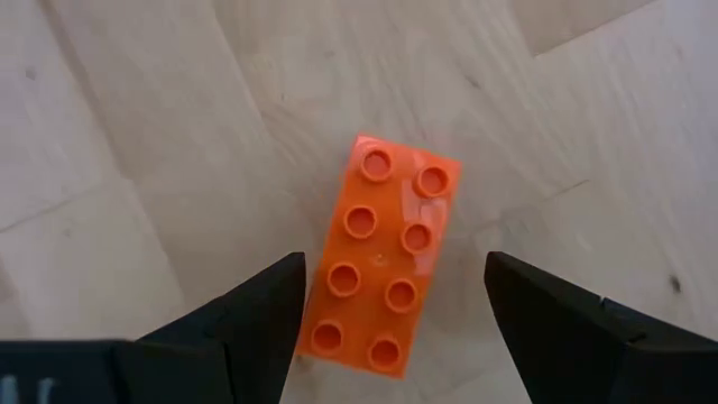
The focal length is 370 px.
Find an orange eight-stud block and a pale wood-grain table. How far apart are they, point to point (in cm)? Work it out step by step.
Orange eight-stud block: pixel (388, 269), depth ≈ 9.4 cm
Pale wood-grain table: pixel (136, 134), depth ≈ 11.3 cm
Difference in the image plane ≈ 8.6 cm
Depth difference = 11.3 - 9.4 = 1.9 cm
Distance = √(difference in the image plane² + depth difference²) = √(8.6² + 1.9²) = 8.8 cm
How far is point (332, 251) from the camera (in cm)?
9.5
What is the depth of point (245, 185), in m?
0.114
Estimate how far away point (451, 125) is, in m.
0.116
